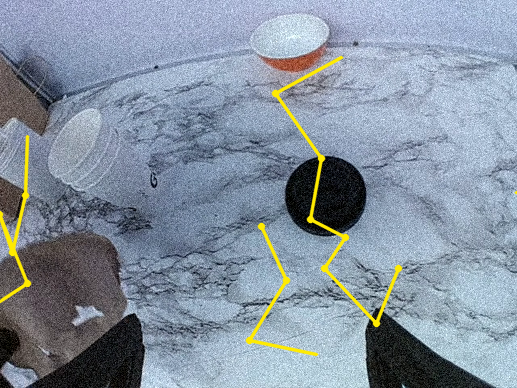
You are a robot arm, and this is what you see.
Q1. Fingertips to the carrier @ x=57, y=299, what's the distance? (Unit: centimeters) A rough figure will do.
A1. 11

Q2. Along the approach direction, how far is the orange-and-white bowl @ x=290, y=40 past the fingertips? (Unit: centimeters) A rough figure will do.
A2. 40

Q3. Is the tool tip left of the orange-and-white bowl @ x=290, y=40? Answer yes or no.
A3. Yes

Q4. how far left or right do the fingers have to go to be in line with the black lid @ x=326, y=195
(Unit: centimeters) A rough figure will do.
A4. right by 8

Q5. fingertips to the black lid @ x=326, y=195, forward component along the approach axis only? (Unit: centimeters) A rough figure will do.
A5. 19

